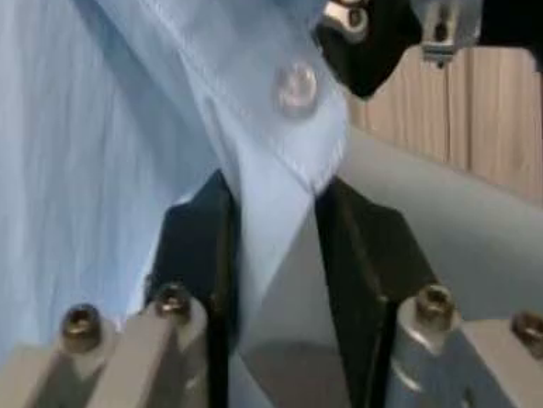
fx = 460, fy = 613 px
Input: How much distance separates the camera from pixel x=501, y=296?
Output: 0.486 m
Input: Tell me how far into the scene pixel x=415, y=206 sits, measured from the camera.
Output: 0.526 m
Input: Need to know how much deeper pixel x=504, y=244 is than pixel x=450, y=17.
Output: 0.277 m
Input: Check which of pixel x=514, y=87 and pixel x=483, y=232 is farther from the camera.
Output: pixel x=514, y=87
